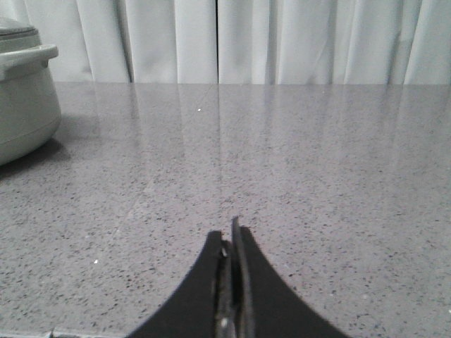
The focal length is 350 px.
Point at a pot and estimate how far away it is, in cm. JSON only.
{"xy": [30, 113], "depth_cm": 37.7}
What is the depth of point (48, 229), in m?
0.281
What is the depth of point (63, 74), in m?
0.790
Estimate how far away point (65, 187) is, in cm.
34.4
